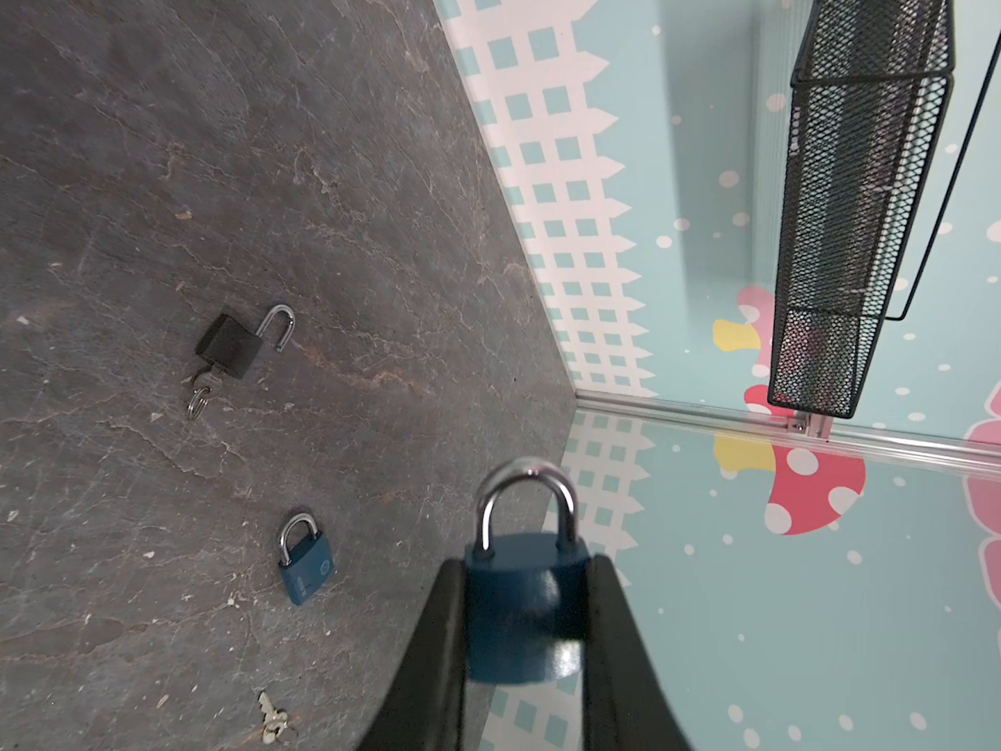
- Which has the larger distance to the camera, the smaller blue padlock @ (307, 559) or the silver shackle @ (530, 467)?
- the smaller blue padlock
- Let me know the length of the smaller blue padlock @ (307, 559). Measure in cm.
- approximately 5.7 centimetres
